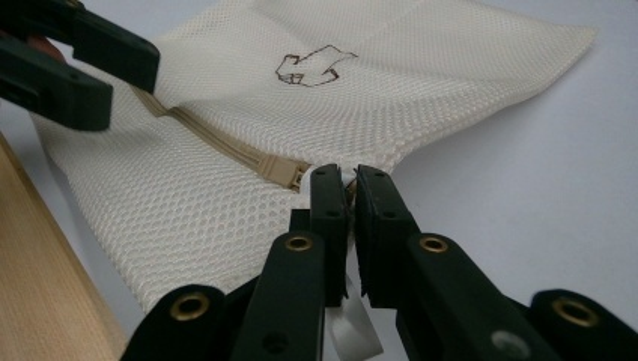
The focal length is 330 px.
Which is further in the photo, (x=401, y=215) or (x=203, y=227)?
(x=203, y=227)

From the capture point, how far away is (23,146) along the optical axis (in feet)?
0.753

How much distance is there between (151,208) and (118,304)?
56mm

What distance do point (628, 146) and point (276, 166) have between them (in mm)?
220

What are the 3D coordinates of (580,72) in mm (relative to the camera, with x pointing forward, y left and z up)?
(249, -202, 84)

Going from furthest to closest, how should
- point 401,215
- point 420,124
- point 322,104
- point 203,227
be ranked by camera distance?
point 322,104 > point 420,124 > point 203,227 > point 401,215

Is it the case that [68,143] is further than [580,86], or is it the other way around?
[580,86]

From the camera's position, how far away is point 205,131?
7.48 inches

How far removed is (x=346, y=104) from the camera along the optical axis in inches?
8.34

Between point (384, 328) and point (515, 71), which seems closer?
point (384, 328)

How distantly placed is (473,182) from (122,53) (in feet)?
0.637

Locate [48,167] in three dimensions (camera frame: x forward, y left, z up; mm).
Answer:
(217, 180, 9)

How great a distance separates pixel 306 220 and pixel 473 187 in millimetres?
139

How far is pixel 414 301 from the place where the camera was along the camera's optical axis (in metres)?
0.069

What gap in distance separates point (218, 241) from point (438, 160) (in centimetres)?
14.2

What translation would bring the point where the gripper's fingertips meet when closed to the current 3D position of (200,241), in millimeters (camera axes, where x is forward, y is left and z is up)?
(14, 54, -15)

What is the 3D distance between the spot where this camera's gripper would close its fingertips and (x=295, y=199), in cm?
2.6

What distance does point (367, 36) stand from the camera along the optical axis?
297mm

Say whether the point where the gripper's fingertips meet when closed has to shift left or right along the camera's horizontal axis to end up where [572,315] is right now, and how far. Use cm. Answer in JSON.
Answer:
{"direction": "right", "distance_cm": 3.5}

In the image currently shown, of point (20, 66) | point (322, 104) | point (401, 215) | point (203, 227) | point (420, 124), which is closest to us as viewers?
point (401, 215)

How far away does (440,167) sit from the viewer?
199 mm

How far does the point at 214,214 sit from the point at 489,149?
17.1cm

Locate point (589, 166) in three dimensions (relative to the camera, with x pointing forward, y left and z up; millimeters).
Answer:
(195, -164, 9)

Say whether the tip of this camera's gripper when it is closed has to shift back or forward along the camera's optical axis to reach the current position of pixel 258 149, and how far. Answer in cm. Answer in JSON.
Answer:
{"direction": "forward", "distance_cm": 5.2}

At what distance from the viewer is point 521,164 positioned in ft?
0.650

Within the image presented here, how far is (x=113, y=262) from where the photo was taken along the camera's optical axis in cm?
12.6

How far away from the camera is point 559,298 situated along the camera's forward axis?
58 mm
